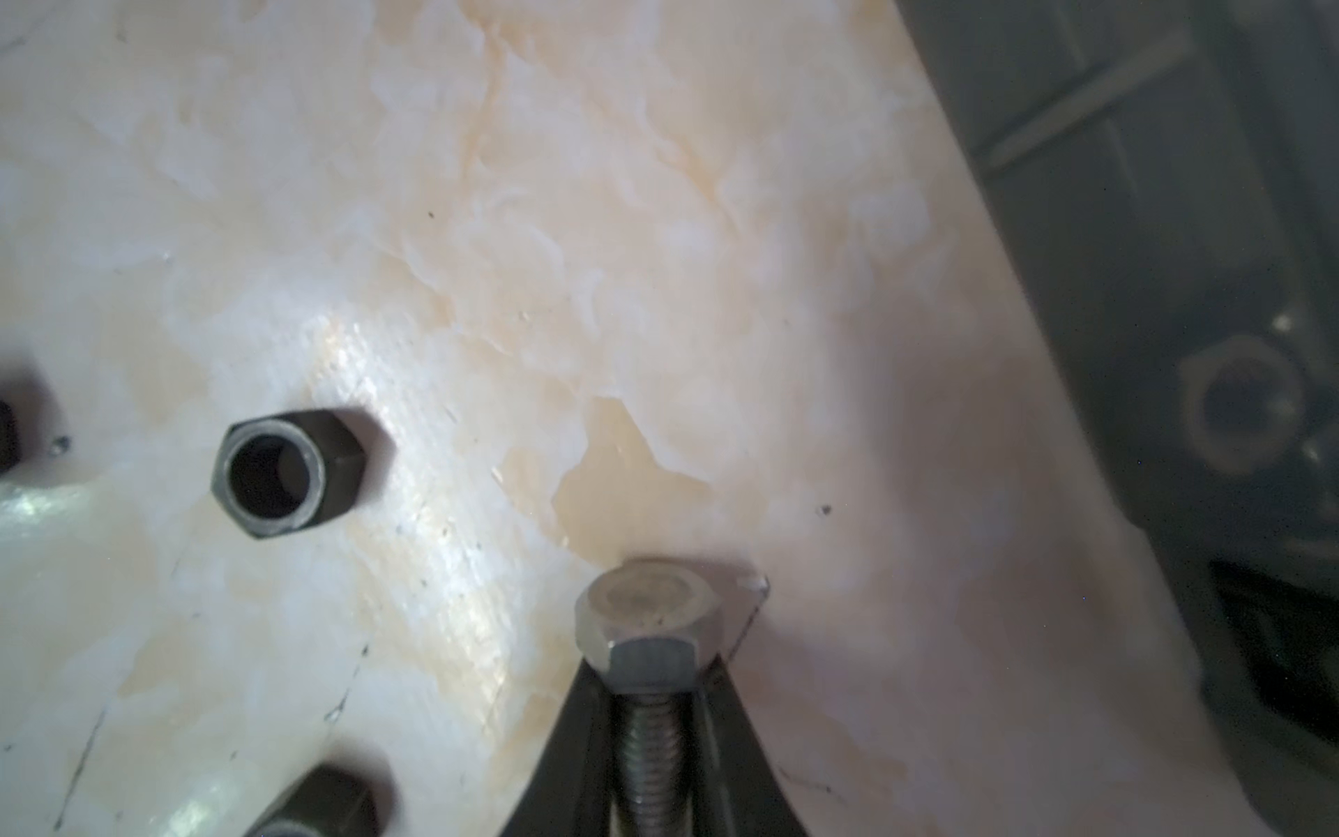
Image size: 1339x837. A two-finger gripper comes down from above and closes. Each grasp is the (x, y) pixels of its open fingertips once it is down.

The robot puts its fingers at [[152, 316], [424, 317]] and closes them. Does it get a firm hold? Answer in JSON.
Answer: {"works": false, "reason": "misses"}

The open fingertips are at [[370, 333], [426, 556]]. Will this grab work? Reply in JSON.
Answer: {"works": false, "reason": "slips"}

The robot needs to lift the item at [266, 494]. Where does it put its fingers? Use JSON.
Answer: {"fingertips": [[282, 354], [335, 579]]}

